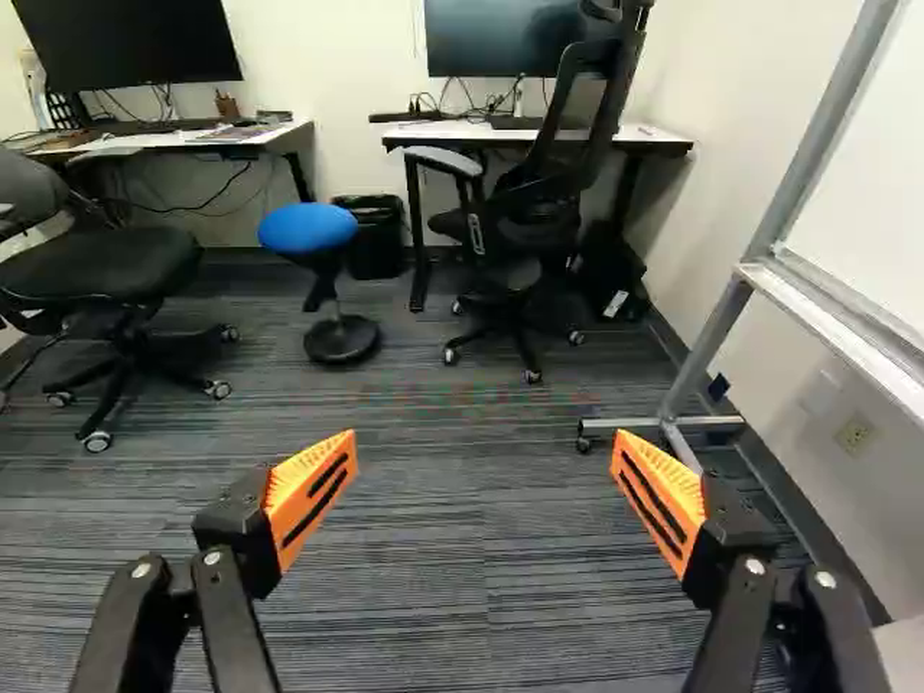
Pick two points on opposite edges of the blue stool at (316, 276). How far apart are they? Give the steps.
Physical span ≈ 57.9 cm
Edge pixels: (302, 204), (334, 362)
Span in pixels = √((334 − 302)² + (362 − 204)²) = 161 px
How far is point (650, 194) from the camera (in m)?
1.685
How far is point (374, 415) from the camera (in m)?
1.252
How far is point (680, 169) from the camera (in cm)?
146.0
